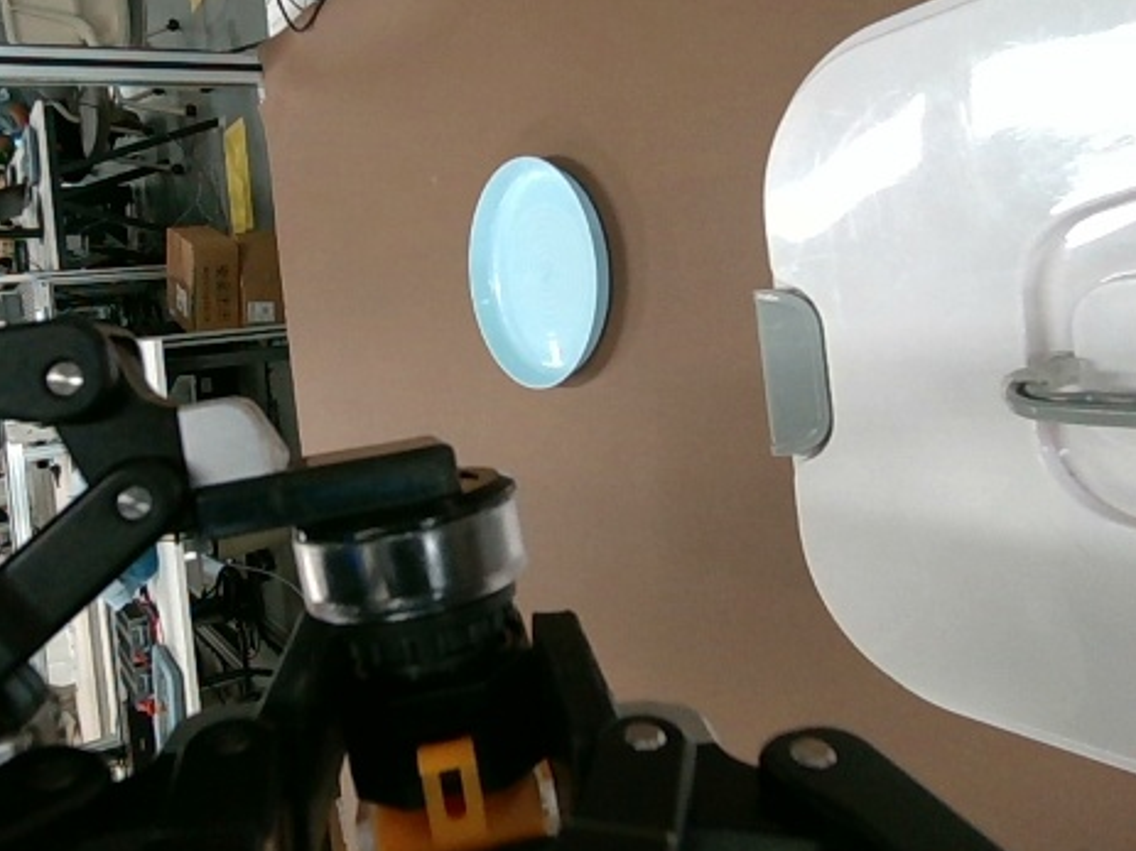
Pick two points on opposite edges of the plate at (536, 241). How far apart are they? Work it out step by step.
Actual size ≈ 18.5 cm
Edge pixels: (539, 160), (539, 388)
Size in the image = 388 − 160 = 228 px
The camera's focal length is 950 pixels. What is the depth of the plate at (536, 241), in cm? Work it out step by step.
Depth = focal length × actual size ÷ size in the image = 950 × 18.5 ÷ 228 = 77.1 cm
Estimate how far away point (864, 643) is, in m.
0.350
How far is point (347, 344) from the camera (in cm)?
116.3
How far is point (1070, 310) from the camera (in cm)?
27.9
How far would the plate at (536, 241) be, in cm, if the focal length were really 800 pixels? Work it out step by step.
Depth = focal length × actual size ÷ size in the image = 800 × 18.5 ÷ 228 = 64.9 cm
